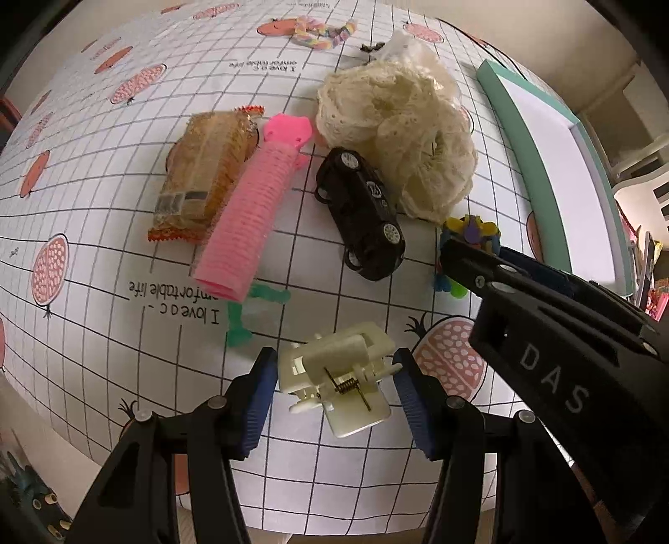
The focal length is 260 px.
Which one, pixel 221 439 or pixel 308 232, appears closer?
pixel 221 439

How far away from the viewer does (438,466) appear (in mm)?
133

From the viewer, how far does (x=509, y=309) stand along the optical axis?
48 mm

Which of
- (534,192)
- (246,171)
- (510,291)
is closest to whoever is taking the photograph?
(510,291)

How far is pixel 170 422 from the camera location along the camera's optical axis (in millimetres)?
66

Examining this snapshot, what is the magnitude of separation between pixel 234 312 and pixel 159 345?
0.061m

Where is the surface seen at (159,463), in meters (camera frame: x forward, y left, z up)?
(0.048, 0.050, -0.051)

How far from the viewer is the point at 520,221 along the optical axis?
170 millimetres

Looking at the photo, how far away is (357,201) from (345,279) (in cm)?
4.4

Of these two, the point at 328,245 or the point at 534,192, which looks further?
the point at 534,192

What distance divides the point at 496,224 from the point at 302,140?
15.2 centimetres

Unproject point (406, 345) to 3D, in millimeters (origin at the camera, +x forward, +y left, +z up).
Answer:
(142, -43, -33)

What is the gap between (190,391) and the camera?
0.122 meters

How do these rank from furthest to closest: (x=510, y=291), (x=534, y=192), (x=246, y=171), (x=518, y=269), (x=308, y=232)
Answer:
1. (x=534, y=192)
2. (x=308, y=232)
3. (x=246, y=171)
4. (x=518, y=269)
5. (x=510, y=291)

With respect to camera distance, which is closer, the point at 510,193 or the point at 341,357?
the point at 341,357

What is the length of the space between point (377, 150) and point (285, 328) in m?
0.108

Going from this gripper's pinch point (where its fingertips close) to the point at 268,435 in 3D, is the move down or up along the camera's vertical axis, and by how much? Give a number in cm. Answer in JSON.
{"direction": "down", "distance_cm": 4.9}

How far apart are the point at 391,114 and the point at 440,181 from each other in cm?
5.0

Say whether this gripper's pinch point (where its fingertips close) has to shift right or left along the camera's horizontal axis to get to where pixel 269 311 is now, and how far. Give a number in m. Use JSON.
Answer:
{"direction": "left", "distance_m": 0.034}

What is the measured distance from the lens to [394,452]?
0.432 ft

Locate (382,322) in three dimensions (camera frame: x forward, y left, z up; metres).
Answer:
(0.142, -0.028, -0.020)

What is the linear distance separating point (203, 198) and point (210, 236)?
0.034m

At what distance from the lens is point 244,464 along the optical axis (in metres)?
0.120

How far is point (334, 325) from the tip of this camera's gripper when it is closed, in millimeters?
16

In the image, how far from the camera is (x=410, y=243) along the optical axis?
0.152 meters

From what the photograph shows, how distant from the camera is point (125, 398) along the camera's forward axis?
4.48 inches

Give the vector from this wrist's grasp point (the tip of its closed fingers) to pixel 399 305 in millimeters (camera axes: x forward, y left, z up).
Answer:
(14, -39, 24)
